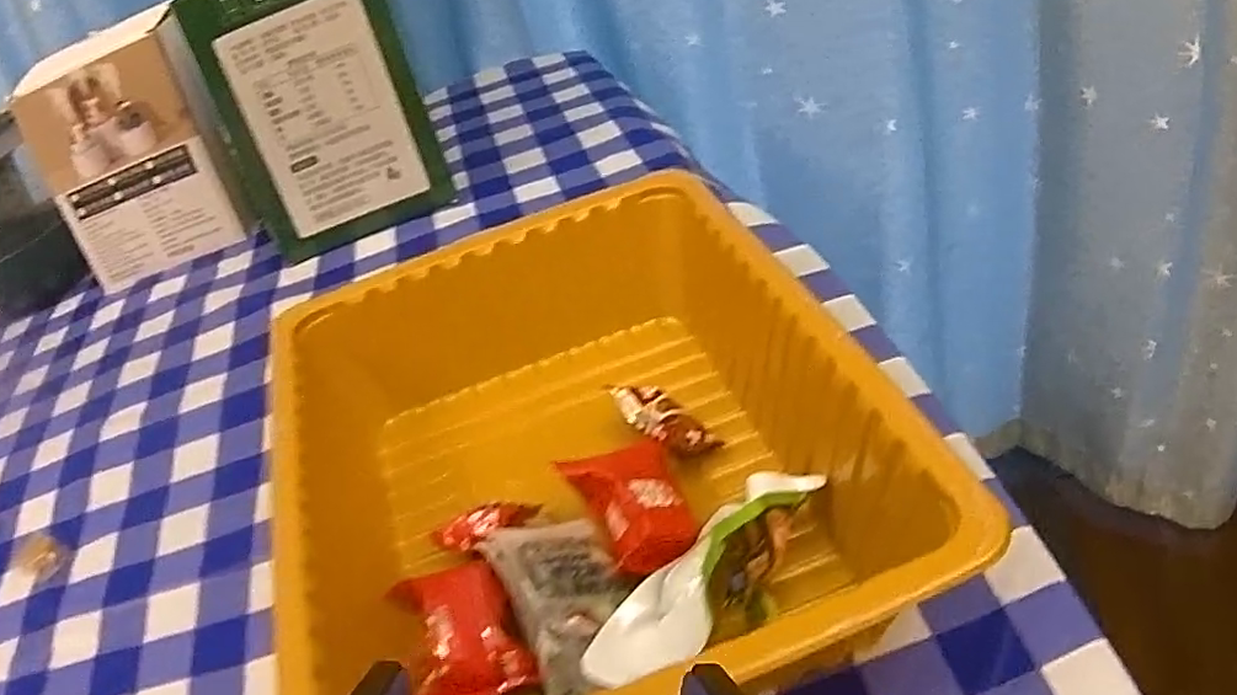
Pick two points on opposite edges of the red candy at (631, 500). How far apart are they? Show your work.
True size: about 3.2 cm
Endpoints: (597, 523), (671, 476)
Size in pixels = sqrt((671 - 597)^2 + (523 - 476)^2) = 88 px
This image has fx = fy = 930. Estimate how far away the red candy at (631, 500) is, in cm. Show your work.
Distance from the camera = focal length * true size / size in pixels = 930 * 3.2 / 88 = 33.8 cm
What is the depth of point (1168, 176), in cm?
78.7
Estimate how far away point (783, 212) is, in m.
0.951
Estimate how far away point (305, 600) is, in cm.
29.1
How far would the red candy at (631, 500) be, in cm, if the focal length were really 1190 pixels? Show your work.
Distance from the camera = focal length * true size / size in pixels = 1190 * 3.2 / 88 = 43.3 cm
